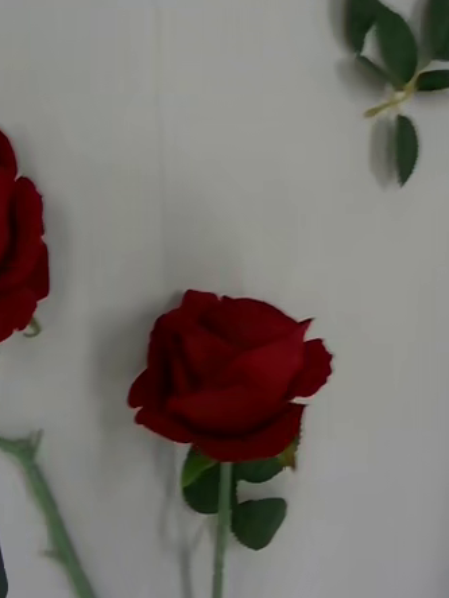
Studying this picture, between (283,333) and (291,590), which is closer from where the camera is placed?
(283,333)

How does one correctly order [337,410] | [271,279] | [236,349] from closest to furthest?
[236,349]
[271,279]
[337,410]

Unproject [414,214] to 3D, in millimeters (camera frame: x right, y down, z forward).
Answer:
(134, -60, 367)

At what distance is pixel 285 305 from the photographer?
0.312 m

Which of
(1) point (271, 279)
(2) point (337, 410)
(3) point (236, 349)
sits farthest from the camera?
(2) point (337, 410)

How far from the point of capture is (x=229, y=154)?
27.6cm

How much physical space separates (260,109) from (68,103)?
0.347 feet

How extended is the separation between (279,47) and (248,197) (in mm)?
85

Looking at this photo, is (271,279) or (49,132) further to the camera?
(271,279)

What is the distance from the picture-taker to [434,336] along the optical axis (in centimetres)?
40.0

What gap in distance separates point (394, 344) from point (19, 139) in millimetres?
276

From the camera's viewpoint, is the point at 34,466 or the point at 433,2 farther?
the point at 433,2

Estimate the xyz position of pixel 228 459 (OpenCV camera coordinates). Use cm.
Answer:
(0.2, 6.8, 22.8)

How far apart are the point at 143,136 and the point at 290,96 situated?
0.096 meters

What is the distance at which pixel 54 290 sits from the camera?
0.237 m

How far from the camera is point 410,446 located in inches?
15.80

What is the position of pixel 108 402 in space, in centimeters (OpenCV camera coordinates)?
(-5.6, 4.9, 25.9)

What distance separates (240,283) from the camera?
0.958ft

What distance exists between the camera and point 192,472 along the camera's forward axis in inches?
11.12

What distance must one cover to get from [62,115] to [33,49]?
29 mm

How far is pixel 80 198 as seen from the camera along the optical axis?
0.236 metres

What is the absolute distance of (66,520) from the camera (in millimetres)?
257

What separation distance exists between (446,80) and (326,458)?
10.58 inches
